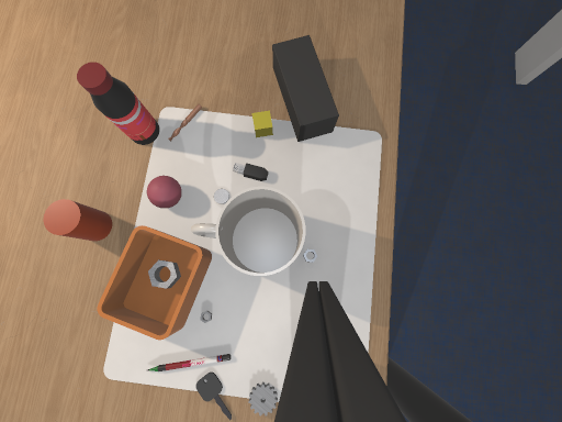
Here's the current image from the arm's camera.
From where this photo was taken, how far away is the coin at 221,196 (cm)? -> ~41.8cm
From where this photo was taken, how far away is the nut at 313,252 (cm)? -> ~39.8cm
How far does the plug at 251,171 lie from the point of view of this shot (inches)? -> ~16.3in
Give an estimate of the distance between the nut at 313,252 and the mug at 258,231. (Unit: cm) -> ~7.7cm
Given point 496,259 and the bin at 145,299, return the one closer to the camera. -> the bin at 145,299
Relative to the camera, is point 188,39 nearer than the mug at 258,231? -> no
